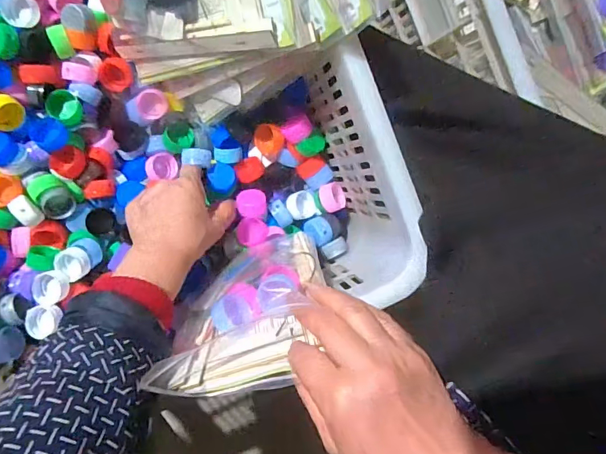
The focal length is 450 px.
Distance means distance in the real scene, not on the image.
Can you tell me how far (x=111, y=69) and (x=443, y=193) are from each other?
35.2 cm

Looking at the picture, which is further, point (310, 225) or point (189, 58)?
point (310, 225)

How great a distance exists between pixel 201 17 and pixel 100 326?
10.76 inches

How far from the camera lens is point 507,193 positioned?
0.336m

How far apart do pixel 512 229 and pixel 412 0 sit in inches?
11.26

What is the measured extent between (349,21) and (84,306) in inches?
11.29

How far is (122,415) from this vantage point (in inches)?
11.00

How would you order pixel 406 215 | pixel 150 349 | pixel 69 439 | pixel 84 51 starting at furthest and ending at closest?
1. pixel 84 51
2. pixel 406 215
3. pixel 150 349
4. pixel 69 439

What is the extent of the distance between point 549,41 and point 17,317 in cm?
69.3

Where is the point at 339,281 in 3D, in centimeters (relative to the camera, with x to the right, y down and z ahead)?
(3.5, 5.3, 44.8)

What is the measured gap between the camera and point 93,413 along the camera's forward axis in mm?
266

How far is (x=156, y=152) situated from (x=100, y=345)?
0.256 meters

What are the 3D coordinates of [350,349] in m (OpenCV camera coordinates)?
(0.027, 0.071, 0.270)

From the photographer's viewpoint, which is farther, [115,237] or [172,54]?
[115,237]

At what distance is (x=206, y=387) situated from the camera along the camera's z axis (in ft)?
1.053

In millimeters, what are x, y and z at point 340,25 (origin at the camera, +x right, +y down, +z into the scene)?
(28, -153, 342)

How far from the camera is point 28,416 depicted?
9.88 inches

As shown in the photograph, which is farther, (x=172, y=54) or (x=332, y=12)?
(x=172, y=54)

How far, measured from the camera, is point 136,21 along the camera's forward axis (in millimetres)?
416

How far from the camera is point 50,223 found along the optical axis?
449 millimetres

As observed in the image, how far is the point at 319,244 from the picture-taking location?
50.5 cm

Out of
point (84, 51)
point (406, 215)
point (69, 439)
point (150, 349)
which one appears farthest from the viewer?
point (84, 51)

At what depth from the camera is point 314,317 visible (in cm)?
29.7
